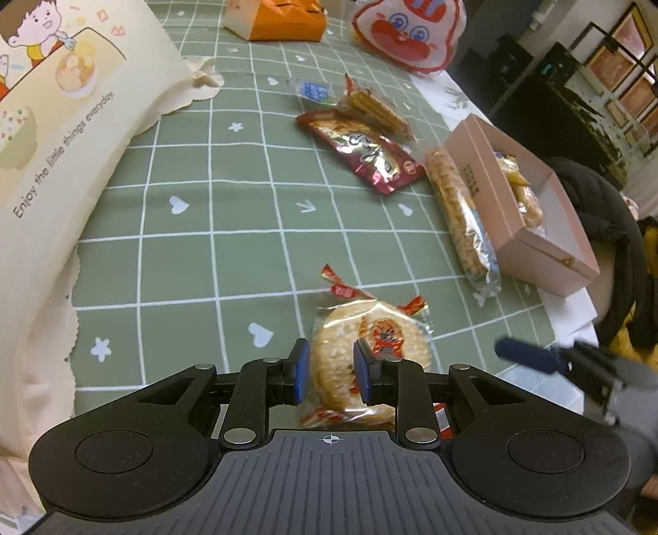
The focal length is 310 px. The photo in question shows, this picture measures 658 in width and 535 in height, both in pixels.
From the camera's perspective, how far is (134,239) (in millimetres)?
176

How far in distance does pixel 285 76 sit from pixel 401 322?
335mm

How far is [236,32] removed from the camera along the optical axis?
14.15 inches

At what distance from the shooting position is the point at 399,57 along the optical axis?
1.581ft

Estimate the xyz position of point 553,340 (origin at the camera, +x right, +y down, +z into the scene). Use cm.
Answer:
(26.5, 8.1, 28.9)

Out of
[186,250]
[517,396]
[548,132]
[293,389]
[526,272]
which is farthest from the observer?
[548,132]

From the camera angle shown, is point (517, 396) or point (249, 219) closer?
point (517, 396)

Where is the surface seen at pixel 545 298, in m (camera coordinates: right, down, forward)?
(0.270, 0.033, 0.317)

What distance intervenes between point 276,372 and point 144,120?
24.1 centimetres

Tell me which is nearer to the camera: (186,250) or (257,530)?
(257,530)

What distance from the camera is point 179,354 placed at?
6.22 inches

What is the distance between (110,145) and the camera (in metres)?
0.166

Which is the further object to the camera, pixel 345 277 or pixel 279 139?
pixel 279 139

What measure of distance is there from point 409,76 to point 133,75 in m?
0.496

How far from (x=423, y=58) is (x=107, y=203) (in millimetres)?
587

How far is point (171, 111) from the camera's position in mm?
237

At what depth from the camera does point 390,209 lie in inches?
10.88

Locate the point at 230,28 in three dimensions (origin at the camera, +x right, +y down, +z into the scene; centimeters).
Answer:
(-16.0, -39.3, 36.1)

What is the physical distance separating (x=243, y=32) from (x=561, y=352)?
54.9cm

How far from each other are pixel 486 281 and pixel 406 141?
0.210 metres

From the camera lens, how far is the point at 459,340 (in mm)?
236

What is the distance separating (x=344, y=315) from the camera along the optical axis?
16.4cm

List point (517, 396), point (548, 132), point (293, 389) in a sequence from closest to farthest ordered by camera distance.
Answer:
point (517, 396)
point (293, 389)
point (548, 132)
